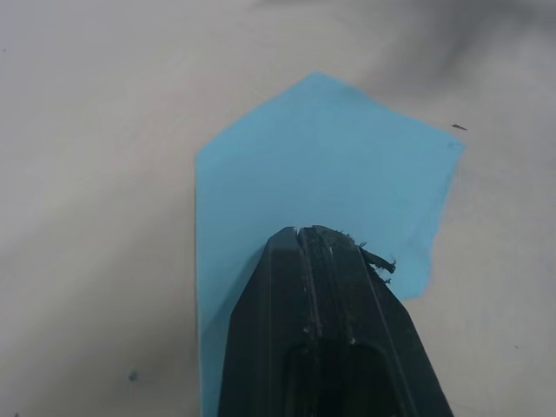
Is the separation between pixel (256,48) and the camera under 10 inches? (Y/N) Y
What's the depth of pixel (234,260) in this frame, in inches? 3.7
Tell me the distance from the viewpoint to pixel (488,325). Report lengths in inches. 3.9
How far does the camera sit from pixel (361,86), in inches? 5.8
Along the viewing direction, how far away is pixel (346,94), in inches? 5.4
What is the depth value of pixel (200,239), in inches? 3.9
